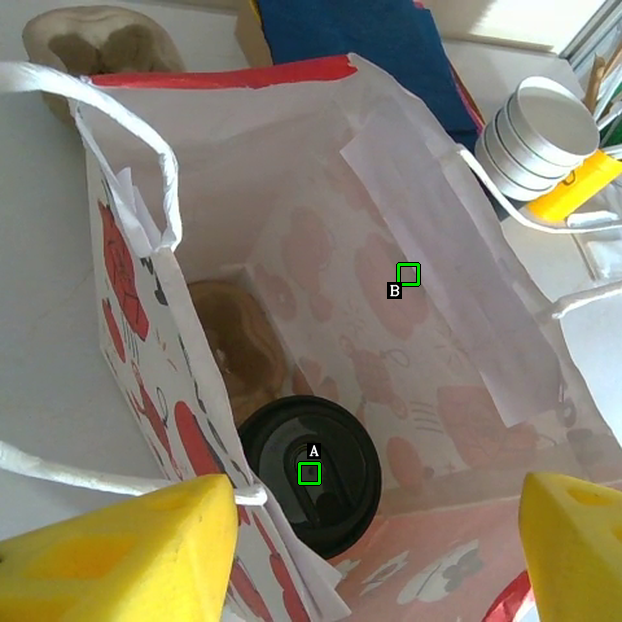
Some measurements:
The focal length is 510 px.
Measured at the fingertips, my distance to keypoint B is 6.6 in.
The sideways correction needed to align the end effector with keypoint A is 1.4 in to the left.
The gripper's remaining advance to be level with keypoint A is 5.7 in.
